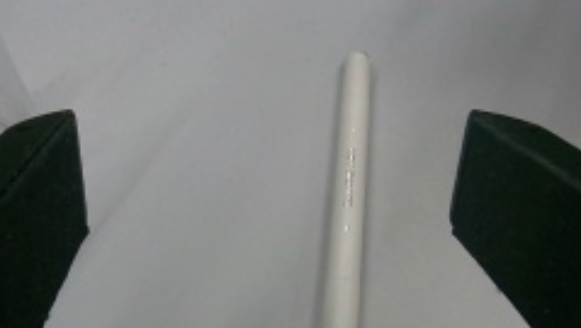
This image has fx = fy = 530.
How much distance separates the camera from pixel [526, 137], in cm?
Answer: approximately 9.6 cm
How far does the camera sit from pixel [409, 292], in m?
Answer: approximately 0.208 m
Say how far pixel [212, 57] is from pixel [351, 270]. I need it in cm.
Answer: approximately 13.3 cm
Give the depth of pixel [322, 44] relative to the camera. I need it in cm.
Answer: approximately 28.0 cm
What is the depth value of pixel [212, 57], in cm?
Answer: approximately 27.1 cm
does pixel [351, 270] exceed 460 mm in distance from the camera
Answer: no
